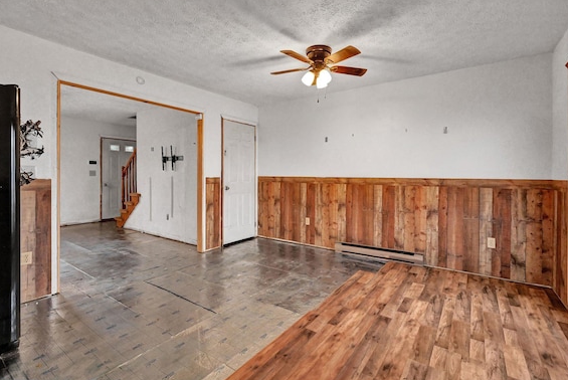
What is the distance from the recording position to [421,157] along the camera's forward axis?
13.0 feet

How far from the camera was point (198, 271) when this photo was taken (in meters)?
3.74

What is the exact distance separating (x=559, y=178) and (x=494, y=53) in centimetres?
151

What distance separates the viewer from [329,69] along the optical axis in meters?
3.05

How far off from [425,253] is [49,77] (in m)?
4.88

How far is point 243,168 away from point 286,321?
343 centimetres

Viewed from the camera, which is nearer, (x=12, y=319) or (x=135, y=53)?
(x=12, y=319)

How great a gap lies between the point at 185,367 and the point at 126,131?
779cm

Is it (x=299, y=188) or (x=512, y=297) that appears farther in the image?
(x=299, y=188)

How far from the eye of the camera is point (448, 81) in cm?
373

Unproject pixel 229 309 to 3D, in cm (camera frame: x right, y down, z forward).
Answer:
(-50, 111, 270)

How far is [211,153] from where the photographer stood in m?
4.79

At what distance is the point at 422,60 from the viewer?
3382 millimetres

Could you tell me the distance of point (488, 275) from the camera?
11.5ft

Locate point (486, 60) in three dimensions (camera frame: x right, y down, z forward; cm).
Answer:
(240, -154, 337)

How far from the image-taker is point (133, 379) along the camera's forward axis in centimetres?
179

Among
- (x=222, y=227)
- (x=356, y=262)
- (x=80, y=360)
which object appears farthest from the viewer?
(x=222, y=227)

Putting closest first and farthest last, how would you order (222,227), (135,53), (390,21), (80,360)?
(80,360) < (390,21) < (135,53) < (222,227)

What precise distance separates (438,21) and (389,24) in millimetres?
426

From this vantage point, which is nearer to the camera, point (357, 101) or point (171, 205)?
point (357, 101)

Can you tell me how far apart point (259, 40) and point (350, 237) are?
3.12 metres

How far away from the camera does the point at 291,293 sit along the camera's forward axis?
305 centimetres

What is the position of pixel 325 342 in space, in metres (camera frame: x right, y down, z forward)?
(0.31, 1.13, 2.14)
